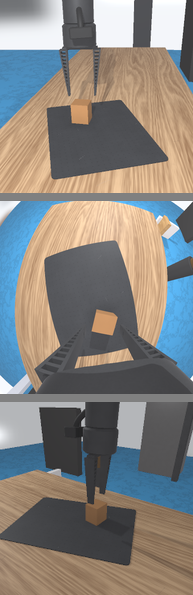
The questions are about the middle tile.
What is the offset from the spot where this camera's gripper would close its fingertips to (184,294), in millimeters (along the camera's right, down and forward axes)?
(1404, -101, 756)

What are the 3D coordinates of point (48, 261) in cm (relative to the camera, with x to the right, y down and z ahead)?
(-15.5, -11.6, 23.5)

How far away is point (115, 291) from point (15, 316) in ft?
1.27

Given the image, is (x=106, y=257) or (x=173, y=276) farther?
(x=173, y=276)

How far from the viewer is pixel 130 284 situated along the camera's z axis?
0.761 ft

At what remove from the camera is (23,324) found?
23.7 cm

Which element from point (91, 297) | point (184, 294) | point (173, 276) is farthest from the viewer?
point (184, 294)

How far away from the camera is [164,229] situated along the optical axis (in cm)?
65.0

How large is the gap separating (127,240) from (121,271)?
0.12 meters

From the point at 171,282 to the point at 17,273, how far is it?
236.5cm

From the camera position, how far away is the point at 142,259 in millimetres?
232

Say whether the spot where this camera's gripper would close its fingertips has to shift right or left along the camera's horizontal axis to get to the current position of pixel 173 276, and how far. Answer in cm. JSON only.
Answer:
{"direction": "right", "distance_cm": 41.7}

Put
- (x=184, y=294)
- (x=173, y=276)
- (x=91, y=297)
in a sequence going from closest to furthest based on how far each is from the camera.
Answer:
1. (x=91, y=297)
2. (x=173, y=276)
3. (x=184, y=294)

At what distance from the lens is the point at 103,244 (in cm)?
23.3

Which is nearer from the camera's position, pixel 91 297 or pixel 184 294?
pixel 91 297

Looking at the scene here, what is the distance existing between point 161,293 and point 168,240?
161.1 cm

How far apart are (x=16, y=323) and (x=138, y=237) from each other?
570 mm

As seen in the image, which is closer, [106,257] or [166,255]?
[106,257]

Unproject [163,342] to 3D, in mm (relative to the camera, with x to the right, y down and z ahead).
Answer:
(993, 667, 911)

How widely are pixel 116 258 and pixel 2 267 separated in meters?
2.21

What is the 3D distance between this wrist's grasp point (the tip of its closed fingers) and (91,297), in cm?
9.9

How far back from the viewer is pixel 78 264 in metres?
0.23

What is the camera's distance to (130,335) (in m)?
0.10

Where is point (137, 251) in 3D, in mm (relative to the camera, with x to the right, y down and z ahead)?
(130, -145, 233)

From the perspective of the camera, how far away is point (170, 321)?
91.3 centimetres

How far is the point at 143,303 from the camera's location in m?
0.23
